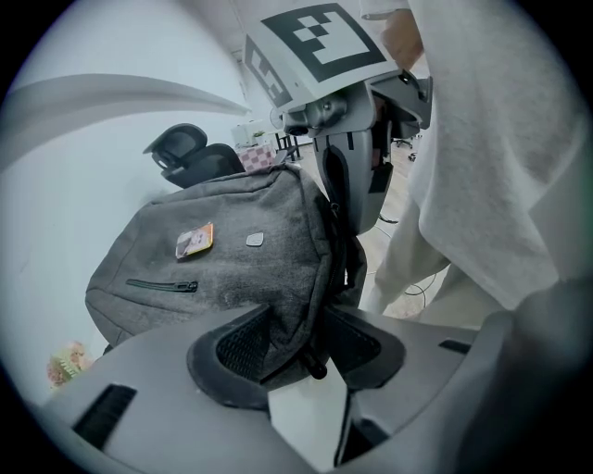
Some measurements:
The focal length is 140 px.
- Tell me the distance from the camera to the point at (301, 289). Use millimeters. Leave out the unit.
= 105
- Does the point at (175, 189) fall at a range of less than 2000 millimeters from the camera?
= yes
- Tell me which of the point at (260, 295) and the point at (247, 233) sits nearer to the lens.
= point at (260, 295)
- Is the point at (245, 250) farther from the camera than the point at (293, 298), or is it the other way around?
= point at (245, 250)
